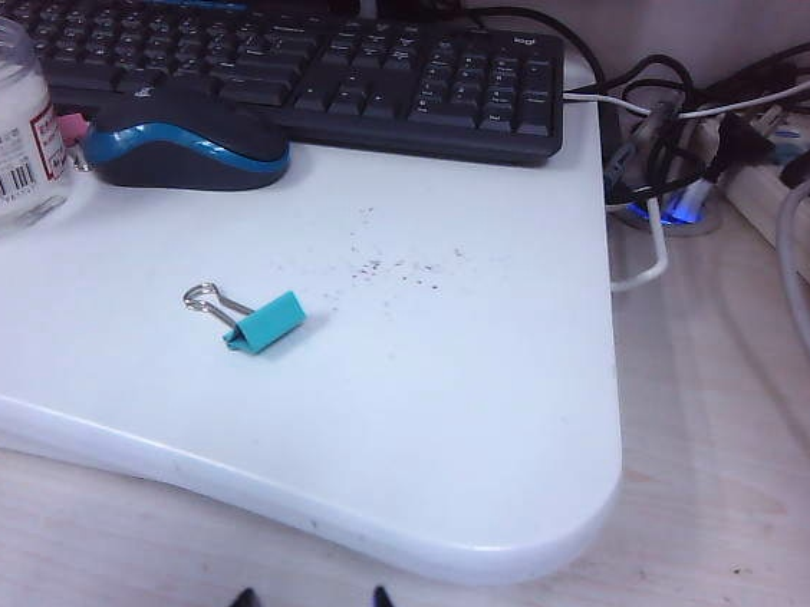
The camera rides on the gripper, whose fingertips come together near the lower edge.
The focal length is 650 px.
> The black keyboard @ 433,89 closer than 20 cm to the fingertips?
no
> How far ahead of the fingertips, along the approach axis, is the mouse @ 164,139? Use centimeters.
23.9 cm forward.
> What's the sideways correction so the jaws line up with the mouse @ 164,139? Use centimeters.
It comes to 9.5 cm left.
